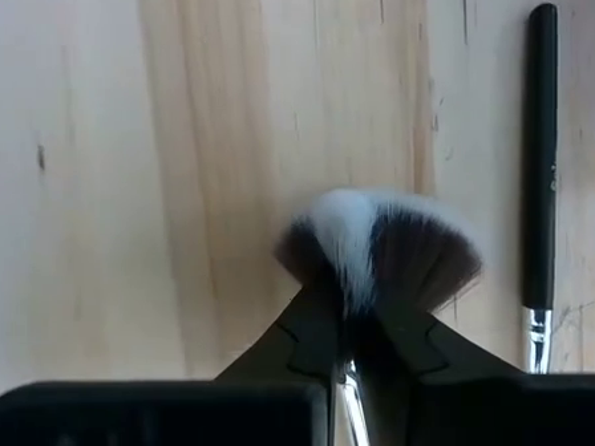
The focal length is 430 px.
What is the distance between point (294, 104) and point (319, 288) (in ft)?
0.154

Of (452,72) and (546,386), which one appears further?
(452,72)

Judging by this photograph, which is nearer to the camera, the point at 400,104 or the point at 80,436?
the point at 80,436

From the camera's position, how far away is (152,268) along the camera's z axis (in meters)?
0.107

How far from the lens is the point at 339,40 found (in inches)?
4.28

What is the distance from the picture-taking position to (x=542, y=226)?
11.7 centimetres

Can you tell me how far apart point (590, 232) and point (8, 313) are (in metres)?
0.156

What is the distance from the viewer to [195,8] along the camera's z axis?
0.103 m

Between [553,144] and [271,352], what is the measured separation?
0.324 ft

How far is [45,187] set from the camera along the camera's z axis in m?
0.102

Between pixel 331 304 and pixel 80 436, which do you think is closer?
pixel 80 436

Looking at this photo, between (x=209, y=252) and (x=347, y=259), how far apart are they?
3.5 cm

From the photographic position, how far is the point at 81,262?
10.5 centimetres

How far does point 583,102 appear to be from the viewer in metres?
0.119

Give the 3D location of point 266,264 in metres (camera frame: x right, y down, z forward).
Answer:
(-0.008, 0.011, 0.111)

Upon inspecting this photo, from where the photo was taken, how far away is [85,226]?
0.342ft

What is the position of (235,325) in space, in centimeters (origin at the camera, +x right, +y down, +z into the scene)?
(-1.6, 2.6, 11.1)
